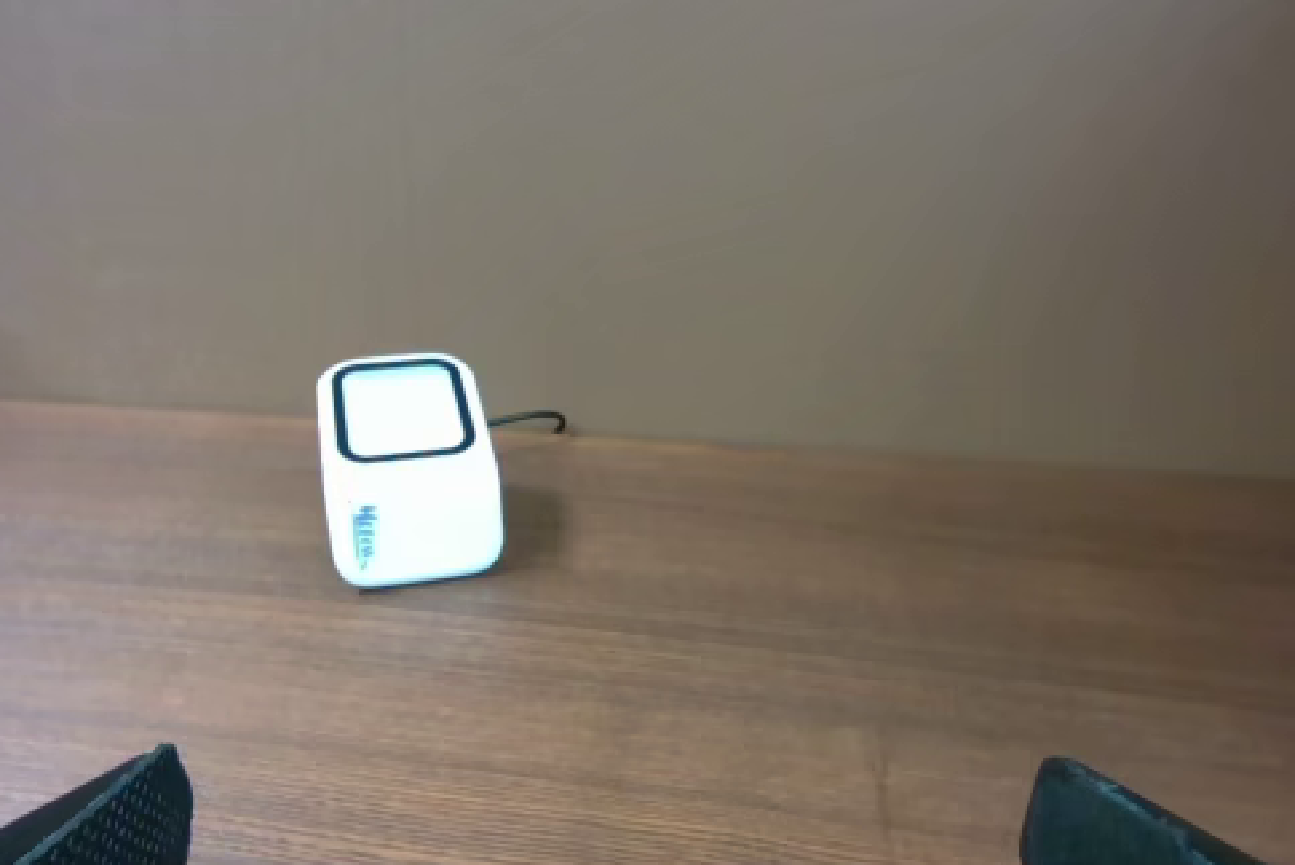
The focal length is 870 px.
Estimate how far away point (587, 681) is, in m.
0.394
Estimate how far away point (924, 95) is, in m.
0.504
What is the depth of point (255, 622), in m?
0.431
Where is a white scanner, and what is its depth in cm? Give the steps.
Location: (405, 432)
Edges: (324, 478), (494, 457)
Span in the image = √((494 - 324)² + (478 - 457)²) = 171 px
Actual span ≈ 8.7 cm
Depth = focal length × actual span / span in the image = 870 × 8.7 / 171 = 44.3 cm
